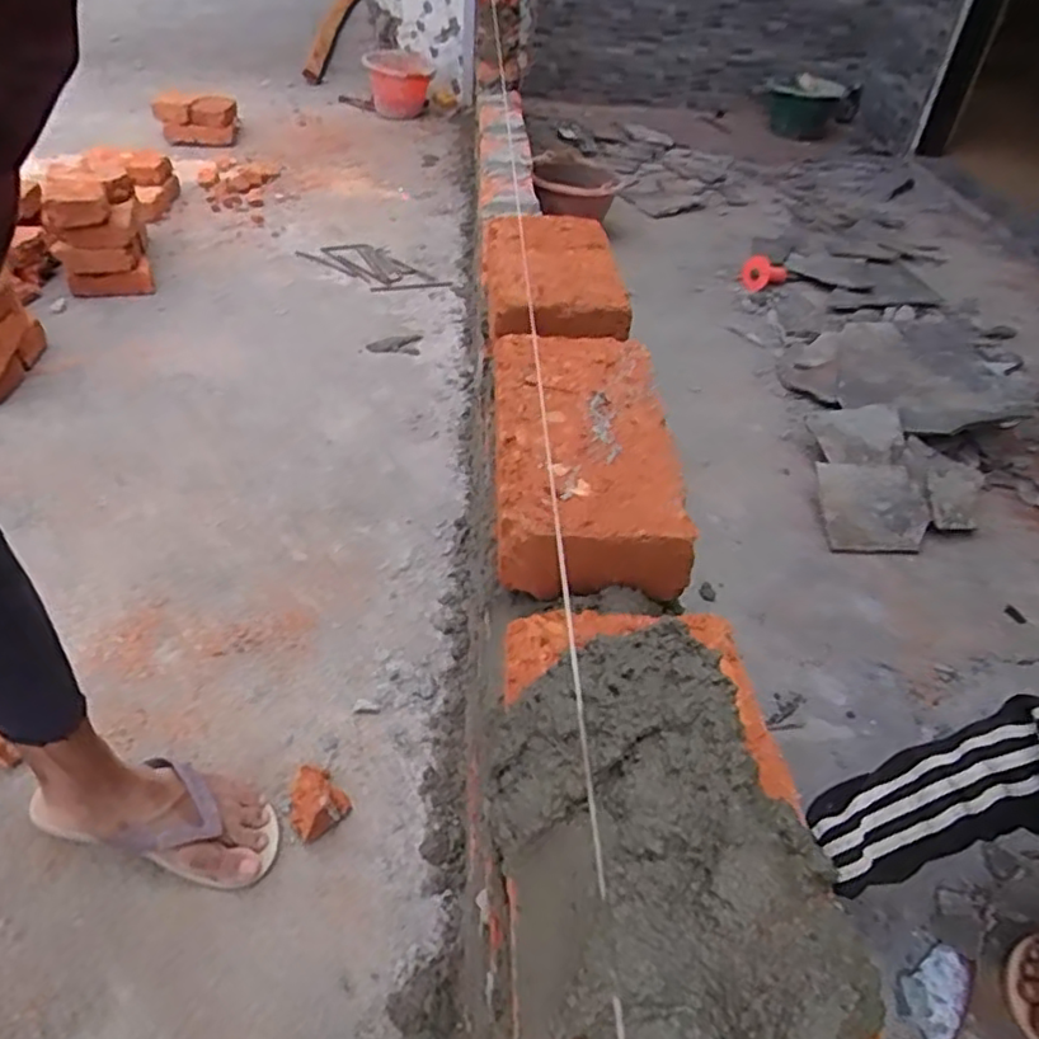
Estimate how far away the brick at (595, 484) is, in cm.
44.4
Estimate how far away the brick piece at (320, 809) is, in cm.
75.7
